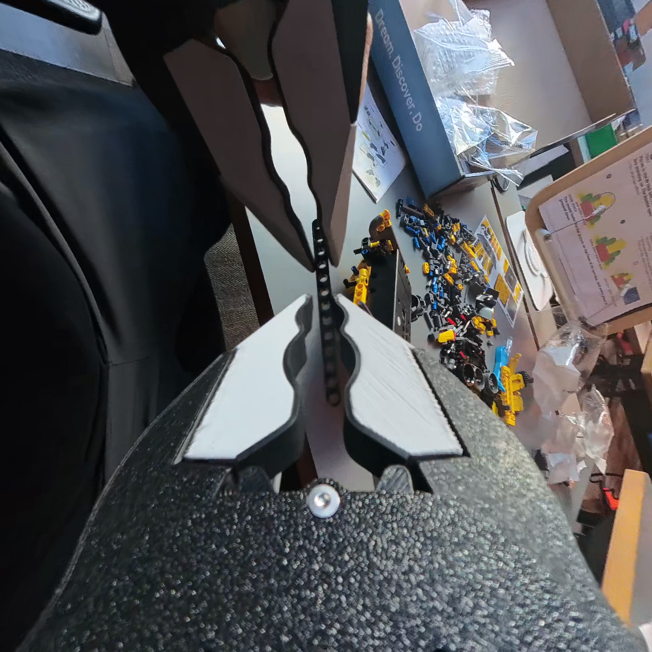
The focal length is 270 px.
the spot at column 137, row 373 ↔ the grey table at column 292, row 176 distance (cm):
23.4
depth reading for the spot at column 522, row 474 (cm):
6.0
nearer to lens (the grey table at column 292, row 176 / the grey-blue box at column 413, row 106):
grey table
